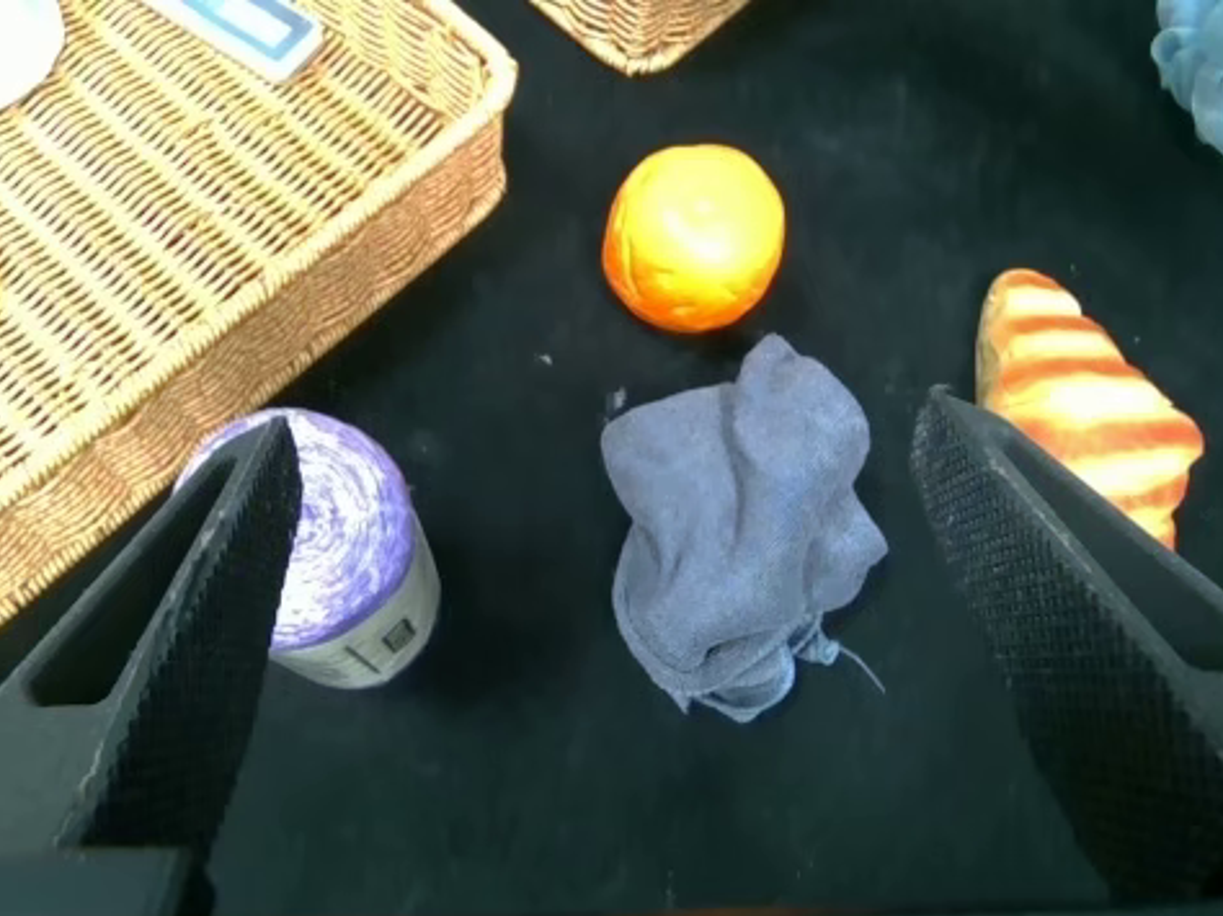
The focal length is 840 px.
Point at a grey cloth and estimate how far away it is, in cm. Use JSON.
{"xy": [736, 460], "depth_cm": 28.8}
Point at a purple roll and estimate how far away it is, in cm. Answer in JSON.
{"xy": [362, 584], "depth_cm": 20.7}
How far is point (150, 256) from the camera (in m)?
0.350
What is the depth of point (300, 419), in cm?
21.5
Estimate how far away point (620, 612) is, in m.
0.294
